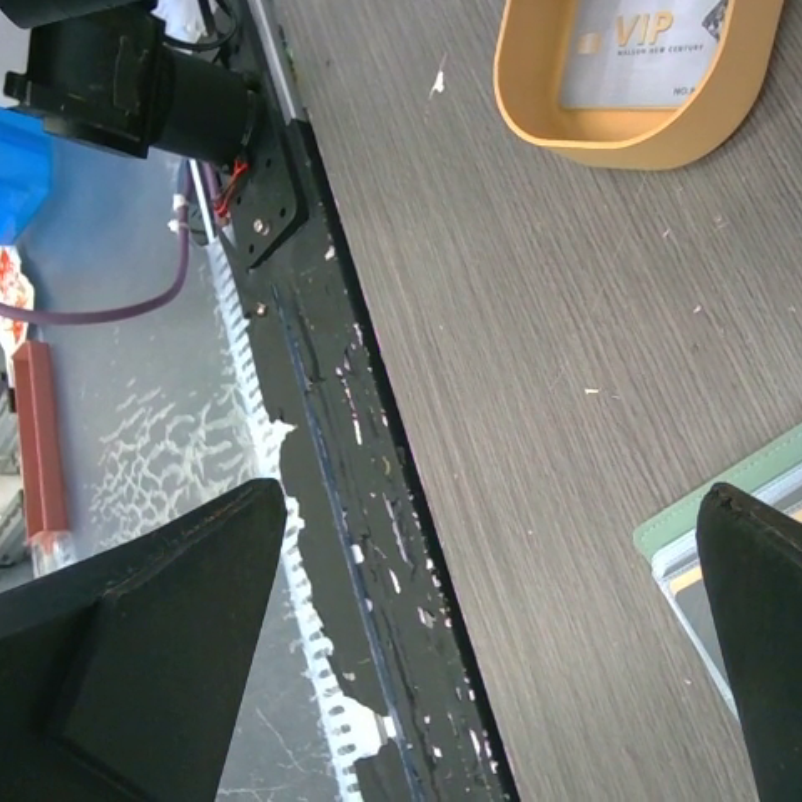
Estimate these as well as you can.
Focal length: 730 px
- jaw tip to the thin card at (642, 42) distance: 224mm
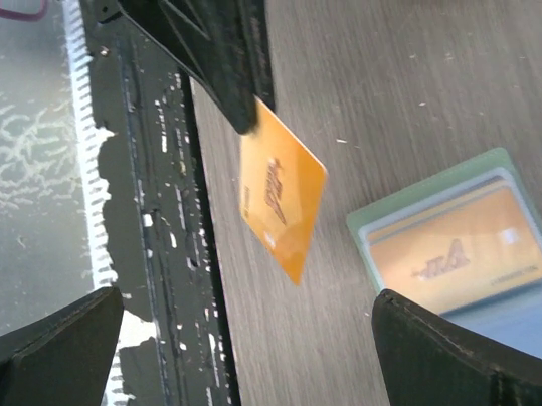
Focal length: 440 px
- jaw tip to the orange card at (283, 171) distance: 54mm
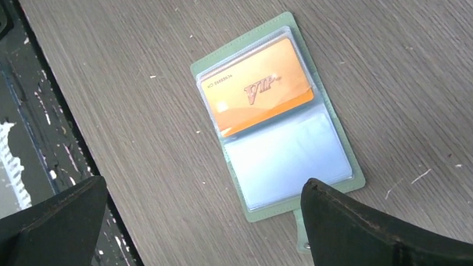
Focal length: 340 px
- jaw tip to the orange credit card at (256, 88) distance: 156mm
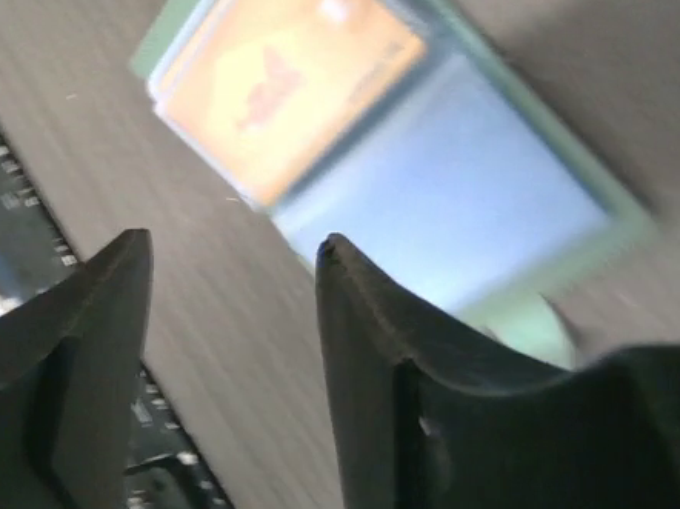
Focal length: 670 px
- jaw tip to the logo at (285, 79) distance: 85mm
